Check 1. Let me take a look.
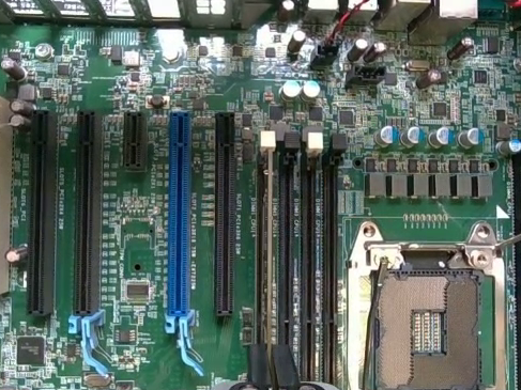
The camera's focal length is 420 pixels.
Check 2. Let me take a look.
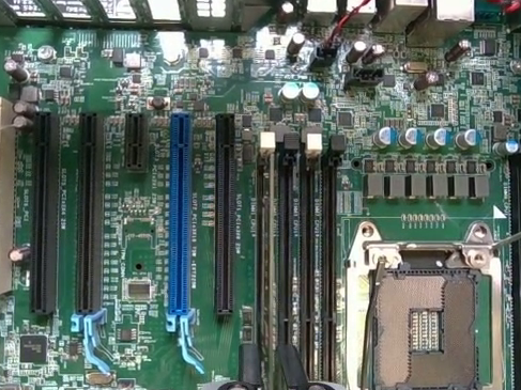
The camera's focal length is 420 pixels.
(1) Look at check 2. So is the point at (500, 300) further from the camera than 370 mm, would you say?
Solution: no
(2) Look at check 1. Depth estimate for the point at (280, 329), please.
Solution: It's about 193 mm away.
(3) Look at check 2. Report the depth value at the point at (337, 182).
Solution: Looks like 205 mm.
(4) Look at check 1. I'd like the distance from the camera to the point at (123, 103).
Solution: Estimated at 194 mm.
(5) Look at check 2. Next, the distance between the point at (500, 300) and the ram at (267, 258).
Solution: It comes to 116 mm.
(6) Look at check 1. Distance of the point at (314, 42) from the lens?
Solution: Somewhere near 204 mm.
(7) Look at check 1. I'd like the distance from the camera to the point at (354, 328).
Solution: 198 mm from the camera.
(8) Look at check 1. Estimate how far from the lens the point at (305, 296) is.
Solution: That's 196 mm.
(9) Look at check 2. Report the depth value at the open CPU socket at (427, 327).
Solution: Close to 204 mm.
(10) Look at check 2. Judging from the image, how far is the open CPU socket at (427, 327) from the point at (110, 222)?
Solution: Somewhere around 158 mm.
